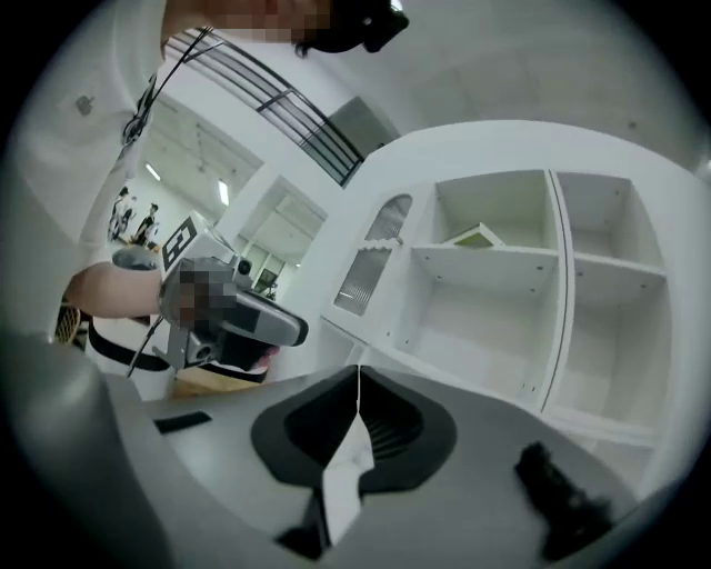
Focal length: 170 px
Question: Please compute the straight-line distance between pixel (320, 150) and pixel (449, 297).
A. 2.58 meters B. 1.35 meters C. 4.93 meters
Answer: A

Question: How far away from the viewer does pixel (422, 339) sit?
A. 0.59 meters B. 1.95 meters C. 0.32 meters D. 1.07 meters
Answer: A

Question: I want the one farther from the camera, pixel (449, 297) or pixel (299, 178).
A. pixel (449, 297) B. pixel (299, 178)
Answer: B

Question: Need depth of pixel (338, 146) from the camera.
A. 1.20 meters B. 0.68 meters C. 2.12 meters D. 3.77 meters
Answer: C

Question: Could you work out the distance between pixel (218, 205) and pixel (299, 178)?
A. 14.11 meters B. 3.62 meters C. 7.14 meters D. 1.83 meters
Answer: B

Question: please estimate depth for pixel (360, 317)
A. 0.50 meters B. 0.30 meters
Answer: A

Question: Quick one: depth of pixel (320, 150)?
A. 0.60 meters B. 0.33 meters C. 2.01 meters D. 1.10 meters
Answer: C

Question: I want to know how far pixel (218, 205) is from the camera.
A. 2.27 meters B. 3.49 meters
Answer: B

